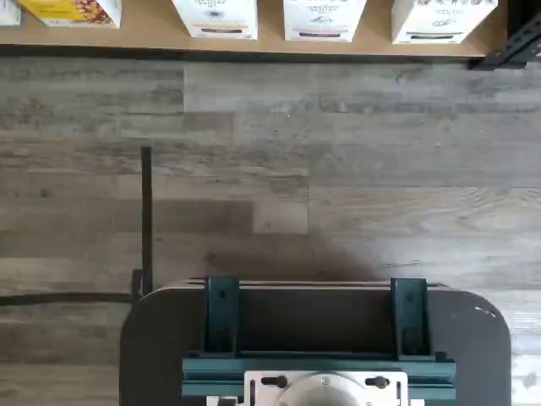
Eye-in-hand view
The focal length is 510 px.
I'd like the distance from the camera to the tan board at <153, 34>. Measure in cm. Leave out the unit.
92.9

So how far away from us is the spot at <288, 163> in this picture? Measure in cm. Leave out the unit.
99.2

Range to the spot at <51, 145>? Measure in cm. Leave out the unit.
100.8

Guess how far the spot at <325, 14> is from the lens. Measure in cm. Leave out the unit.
78.7

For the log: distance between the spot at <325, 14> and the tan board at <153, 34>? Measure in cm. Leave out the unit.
33.1

